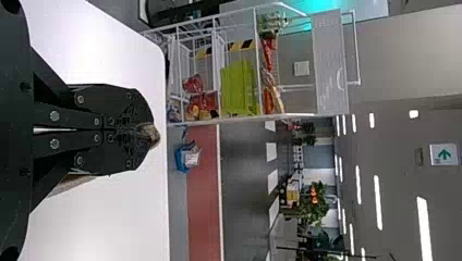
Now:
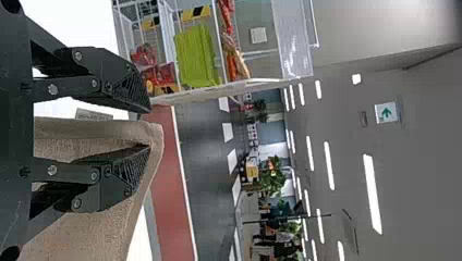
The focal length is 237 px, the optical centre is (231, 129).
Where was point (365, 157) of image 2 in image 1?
[419, 199]
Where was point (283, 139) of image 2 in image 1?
[331, 165]
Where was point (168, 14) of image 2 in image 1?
[220, 46]
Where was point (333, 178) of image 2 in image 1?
[382, 217]
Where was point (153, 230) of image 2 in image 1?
[184, 237]
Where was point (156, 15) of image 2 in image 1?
[209, 46]
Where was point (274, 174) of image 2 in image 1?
[315, 201]
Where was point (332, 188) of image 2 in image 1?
[380, 228]
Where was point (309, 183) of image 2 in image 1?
[355, 217]
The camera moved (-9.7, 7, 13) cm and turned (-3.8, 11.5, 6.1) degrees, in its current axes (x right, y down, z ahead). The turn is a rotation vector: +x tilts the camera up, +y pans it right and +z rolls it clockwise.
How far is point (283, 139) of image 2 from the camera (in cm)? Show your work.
Match in image 1: (331, 165)
Lens distortion: small
Without the rotation = (331, 165) rotated by (3.8, -11.5, -6.1) degrees = (280, 140)
Shift in x = 280 - 283 = -3 px, too small to triangulate
Depth by eye ~ 951.7 cm
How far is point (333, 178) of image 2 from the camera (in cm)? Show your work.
Match in image 1: (382, 217)
Lens distortion: small
Without the rotation = (382, 217) rotated by (3.8, -11.5, -6.1) degrees = (326, 180)
Shift in x = 326 - 333 = -7 px, too small to triangulate
Depth by eye ~ 589.9 cm
